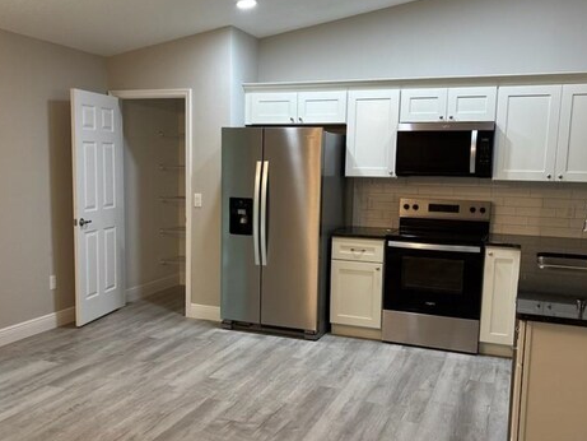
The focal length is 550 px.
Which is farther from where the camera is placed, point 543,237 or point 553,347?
point 543,237

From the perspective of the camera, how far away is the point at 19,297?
447 cm

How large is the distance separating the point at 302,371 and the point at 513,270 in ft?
5.82

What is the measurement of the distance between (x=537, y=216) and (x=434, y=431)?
238cm

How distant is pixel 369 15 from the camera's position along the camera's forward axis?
5.08 meters

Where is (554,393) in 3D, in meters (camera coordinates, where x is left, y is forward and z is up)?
(-1.05, 2.24, -0.69)

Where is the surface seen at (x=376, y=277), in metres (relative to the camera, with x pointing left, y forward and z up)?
(-0.69, 4.64, -0.48)

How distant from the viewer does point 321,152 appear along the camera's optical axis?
444cm

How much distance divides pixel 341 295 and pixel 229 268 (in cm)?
100

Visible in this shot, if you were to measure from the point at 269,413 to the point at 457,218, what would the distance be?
99.1 inches

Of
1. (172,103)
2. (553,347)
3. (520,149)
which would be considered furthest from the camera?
(172,103)

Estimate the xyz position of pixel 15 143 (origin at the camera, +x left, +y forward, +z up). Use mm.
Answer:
(2221, 4388, 615)

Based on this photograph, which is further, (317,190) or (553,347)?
(317,190)

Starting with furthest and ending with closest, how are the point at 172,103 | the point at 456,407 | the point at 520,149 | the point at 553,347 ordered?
the point at 172,103
the point at 520,149
the point at 456,407
the point at 553,347

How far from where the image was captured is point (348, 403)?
3.43 metres

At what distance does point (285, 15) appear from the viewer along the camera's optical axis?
15.9 feet

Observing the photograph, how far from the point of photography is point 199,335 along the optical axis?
15.5ft

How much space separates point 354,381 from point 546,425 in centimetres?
166

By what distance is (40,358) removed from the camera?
159 inches

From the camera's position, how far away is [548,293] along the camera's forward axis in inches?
98.0

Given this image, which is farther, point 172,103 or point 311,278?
point 172,103

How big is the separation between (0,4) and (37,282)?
2193mm

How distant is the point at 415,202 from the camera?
16.3ft
